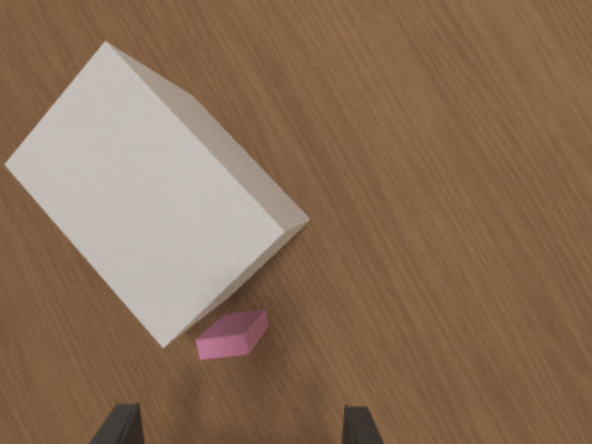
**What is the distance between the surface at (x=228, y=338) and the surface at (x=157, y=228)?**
7.9cm.

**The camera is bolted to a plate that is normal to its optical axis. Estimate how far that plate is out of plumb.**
81 degrees.

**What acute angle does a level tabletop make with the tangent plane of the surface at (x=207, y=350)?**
1 degree.

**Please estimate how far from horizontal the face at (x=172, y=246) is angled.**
0 degrees.

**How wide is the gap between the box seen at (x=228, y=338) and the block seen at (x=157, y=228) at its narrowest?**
1.2cm.

